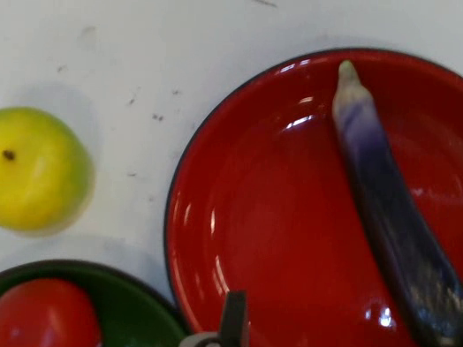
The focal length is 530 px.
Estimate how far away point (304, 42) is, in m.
0.416
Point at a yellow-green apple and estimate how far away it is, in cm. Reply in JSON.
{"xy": [31, 169], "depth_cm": 34.2}
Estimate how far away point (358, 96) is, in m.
0.356
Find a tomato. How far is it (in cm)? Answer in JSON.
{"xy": [38, 335], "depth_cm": 32.0}
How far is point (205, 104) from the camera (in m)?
0.414
